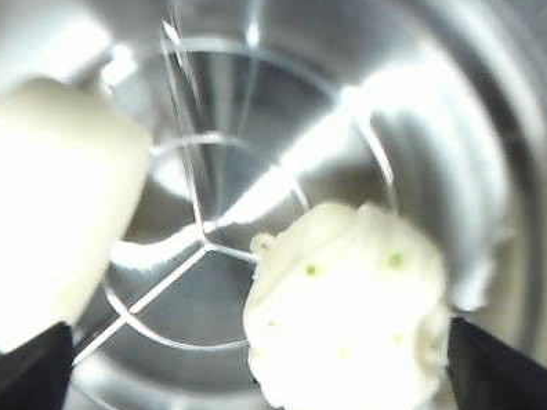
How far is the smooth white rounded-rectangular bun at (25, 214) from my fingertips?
Looks like 2.1 inches.
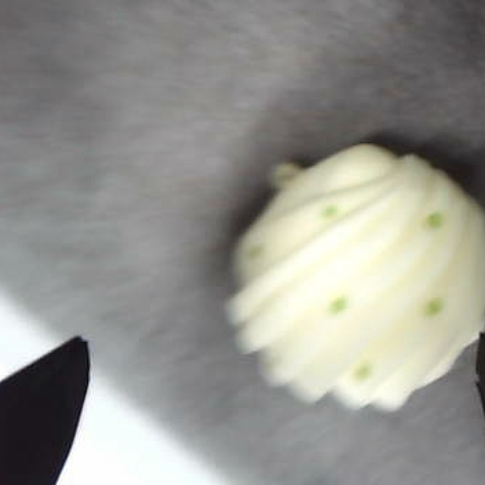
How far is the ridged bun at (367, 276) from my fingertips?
Looks like 0.9 inches.
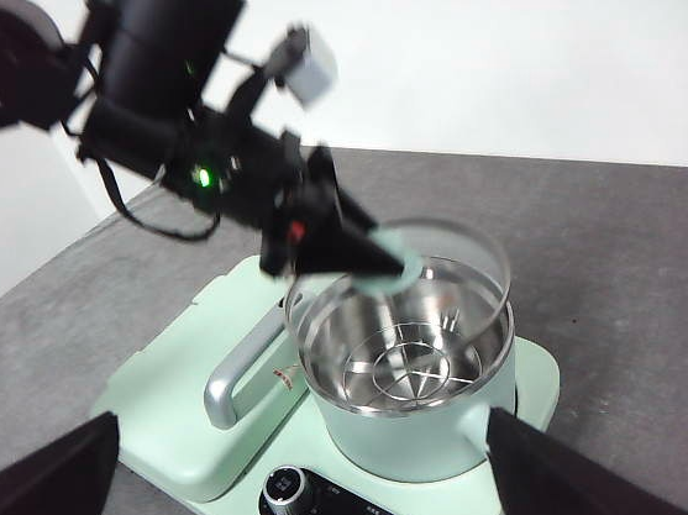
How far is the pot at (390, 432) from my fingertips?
Looks like 10.0 inches.
